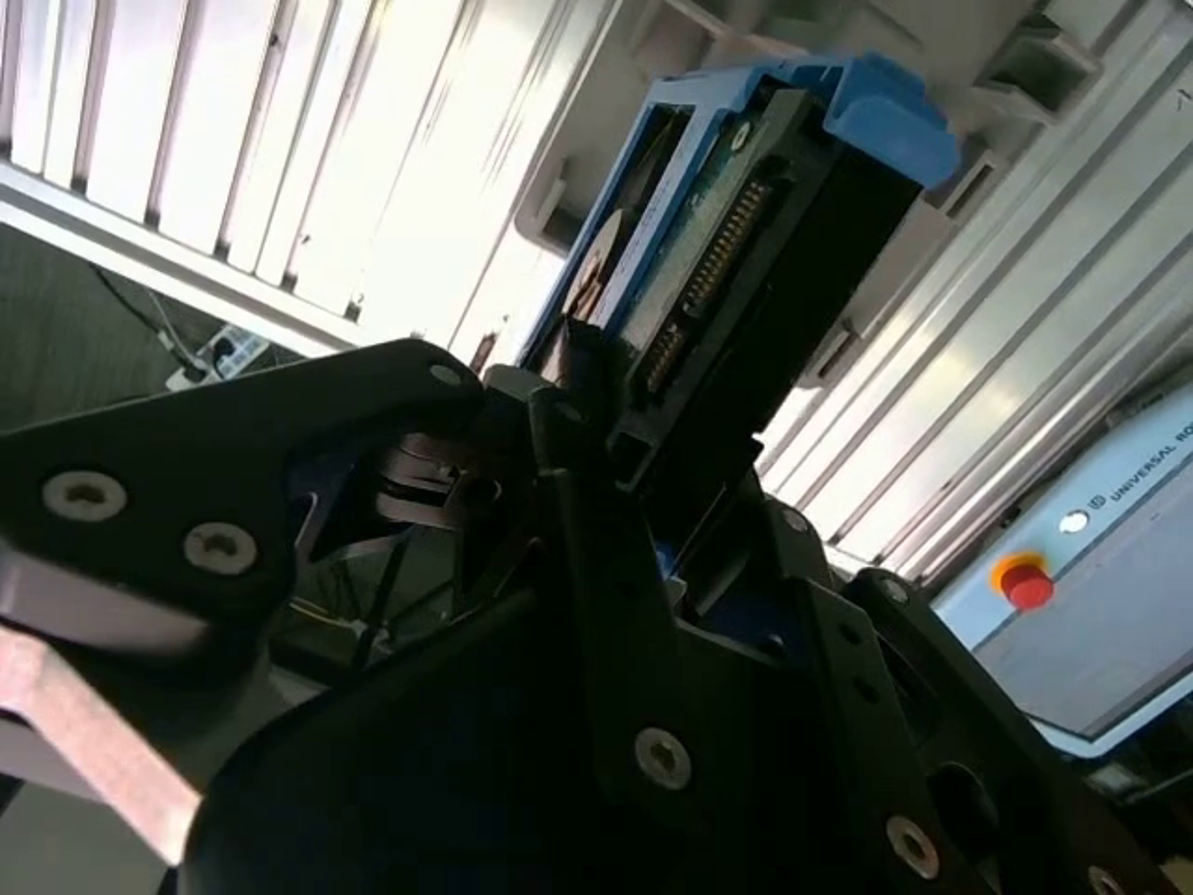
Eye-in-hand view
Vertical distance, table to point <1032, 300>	0 mm
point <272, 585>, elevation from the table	365 mm
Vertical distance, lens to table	415 mm
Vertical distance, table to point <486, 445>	321 mm
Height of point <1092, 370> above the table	0 mm
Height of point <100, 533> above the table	366 mm
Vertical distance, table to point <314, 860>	387 mm
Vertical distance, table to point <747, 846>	377 mm
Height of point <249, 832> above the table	386 mm
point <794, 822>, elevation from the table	373 mm
